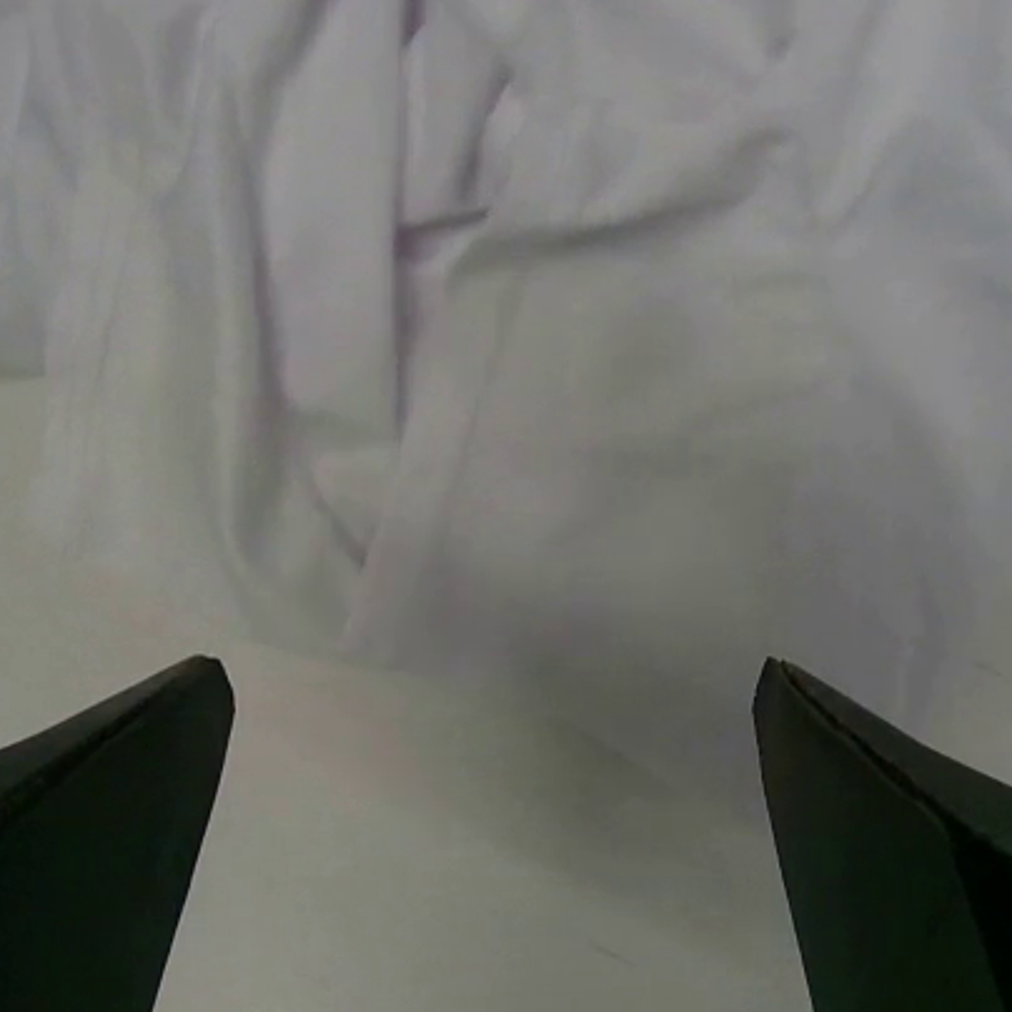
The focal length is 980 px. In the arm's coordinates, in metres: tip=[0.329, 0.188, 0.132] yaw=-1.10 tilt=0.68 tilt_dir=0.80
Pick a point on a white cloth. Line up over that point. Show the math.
White cloth: at (584, 331)
Spot straight below the gripper: (618, 527)
Gap right in the image ≈ -0.009 m
Gap up in the image ≈ 0.050 m
Image right, in the arm's axes = (cos(yaw), sin(yaw)) = (cos(-1.10), sin(-1.10)) = (0.454, -0.891)
Image up, in the arm's axes = (-sin(yaw), cos(yaw)) = (0.891, 0.454)
Move = gap right × image right + gap up × image up = -0.009 × (0.454, -0.891) + 0.050 × (0.891, 0.454) = (0.040, 0.031) m
Target = tip + move = (0.329, 0.188) + (0.040, 0.031) = (0.369, 0.219) m
Length of the move = √(0.040² + 0.031²) = 0.051 m
Lined up before moving (within 0.02 m)? 0.051 ≥ 0.02, so no
